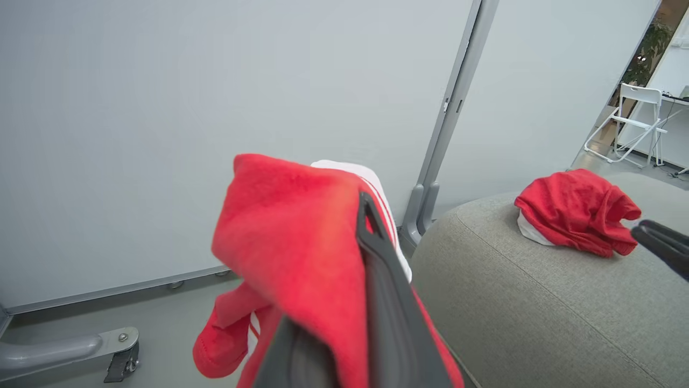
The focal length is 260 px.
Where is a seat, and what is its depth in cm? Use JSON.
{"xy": [635, 90], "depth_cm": 225.1}
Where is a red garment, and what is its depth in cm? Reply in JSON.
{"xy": [295, 225], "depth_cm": 8.0}
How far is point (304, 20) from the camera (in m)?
0.441
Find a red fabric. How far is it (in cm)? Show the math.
Location: (573, 205)
Endpoints: (570, 246), (588, 170)
Size in pixels = √((588 - 570)² + (246 - 170)²) = 78 px
Real size ≈ 12.6 cm
Depth = focal length · real size / size in pixels = 260 · 12.6 / 78 = 42.0 cm
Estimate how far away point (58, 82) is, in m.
0.332
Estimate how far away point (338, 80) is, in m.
0.523
